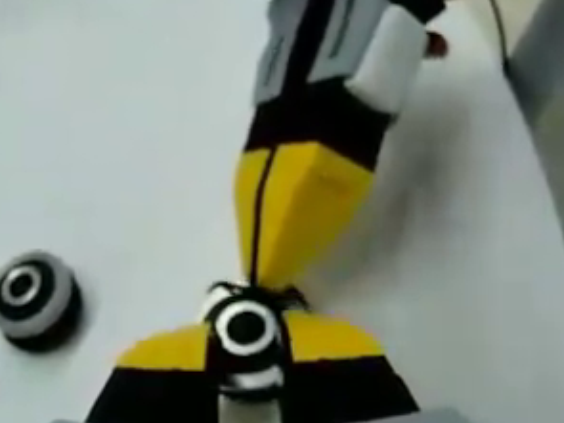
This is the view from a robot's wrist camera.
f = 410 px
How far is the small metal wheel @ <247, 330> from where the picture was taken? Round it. Roughly 13 centimetres from the viewpoint.
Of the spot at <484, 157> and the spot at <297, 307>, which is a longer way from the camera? The spot at <484, 157> is the farther one.
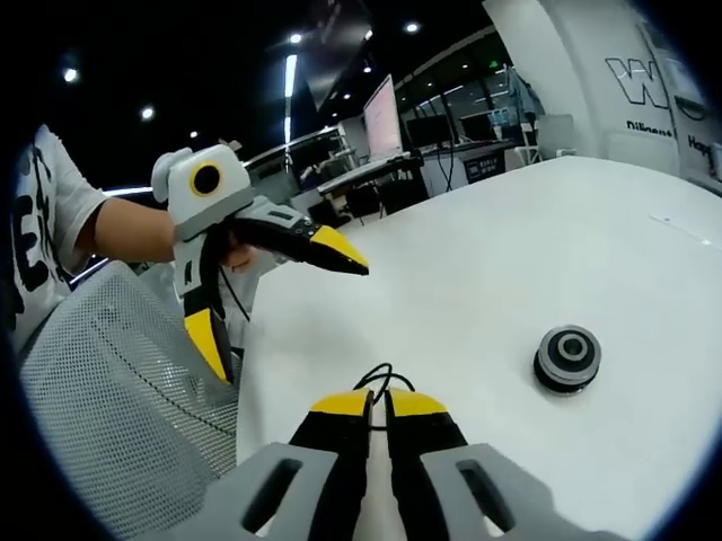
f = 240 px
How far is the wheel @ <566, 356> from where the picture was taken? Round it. Roughly 9 centimetres from the viewpoint.
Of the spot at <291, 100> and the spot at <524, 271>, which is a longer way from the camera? The spot at <291, 100> is the farther one.
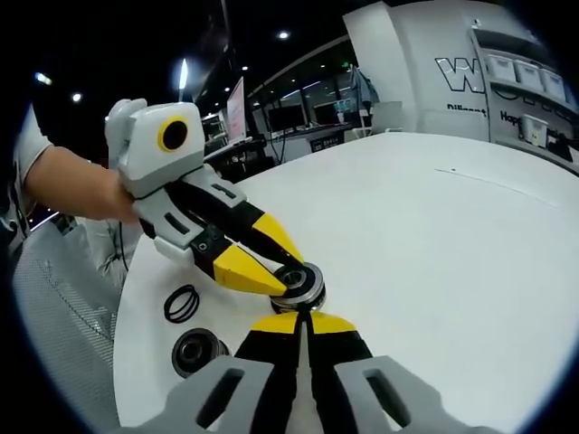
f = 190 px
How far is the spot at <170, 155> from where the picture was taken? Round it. Roughly 12 centimetres from the viewpoint.
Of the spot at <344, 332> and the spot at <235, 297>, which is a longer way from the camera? The spot at <235, 297> is the farther one.
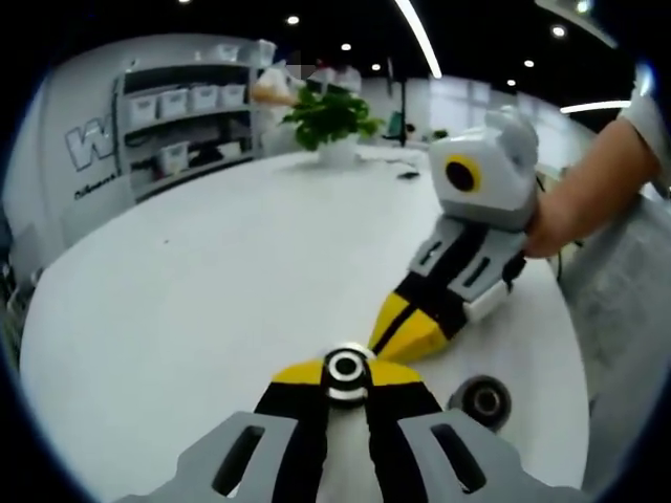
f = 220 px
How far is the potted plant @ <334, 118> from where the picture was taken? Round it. Roughly 63 centimetres from the viewpoint.
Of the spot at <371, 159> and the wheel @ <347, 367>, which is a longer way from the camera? The spot at <371, 159> is the farther one.
